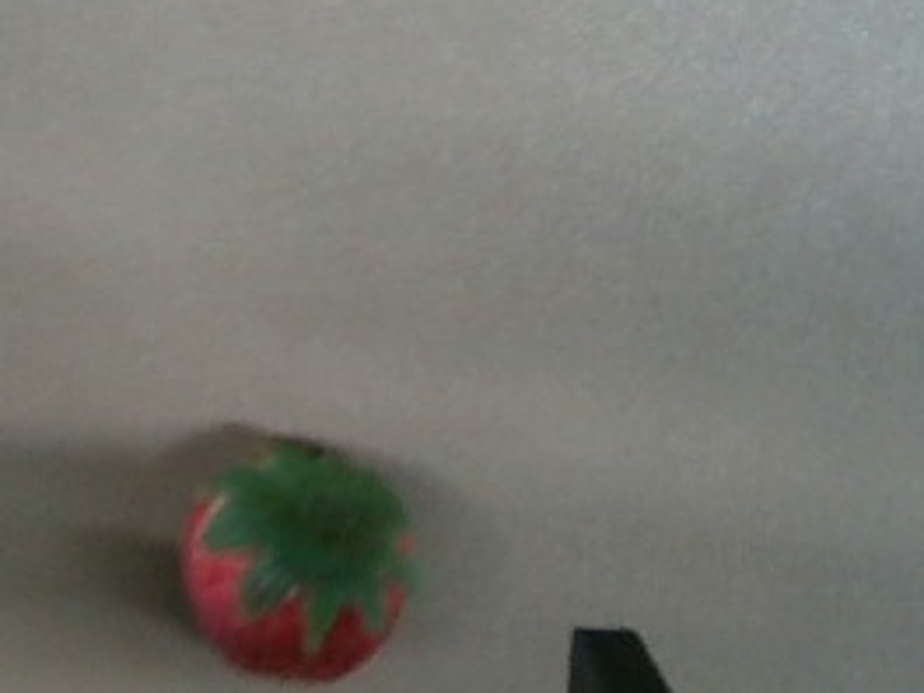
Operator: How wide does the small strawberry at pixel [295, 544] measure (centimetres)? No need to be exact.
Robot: ~3cm
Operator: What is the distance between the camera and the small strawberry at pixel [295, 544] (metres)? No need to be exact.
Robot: ~0.18m
